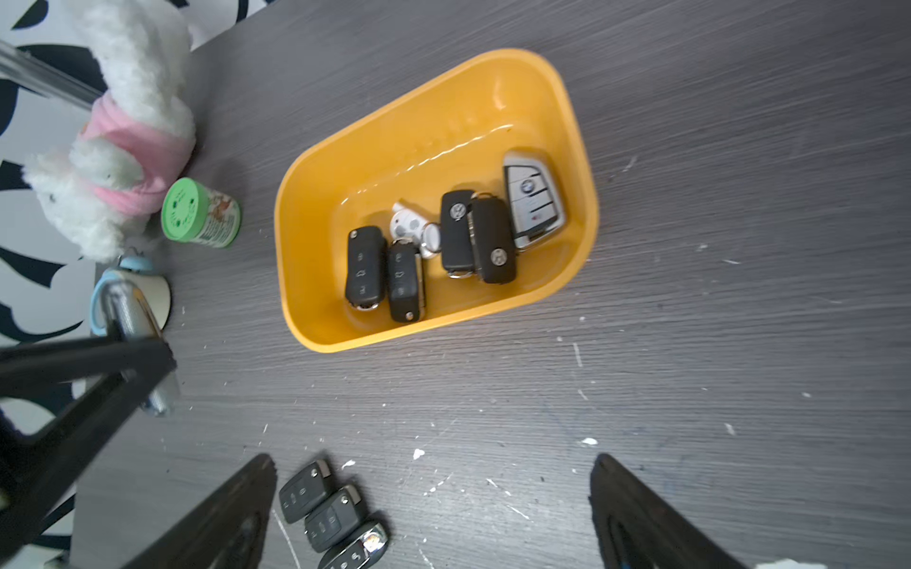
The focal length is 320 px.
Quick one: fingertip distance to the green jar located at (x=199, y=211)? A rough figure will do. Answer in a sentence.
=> The gap is 0.40 metres.
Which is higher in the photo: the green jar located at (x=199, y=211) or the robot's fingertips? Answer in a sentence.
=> The green jar located at (x=199, y=211) is higher in the photo.
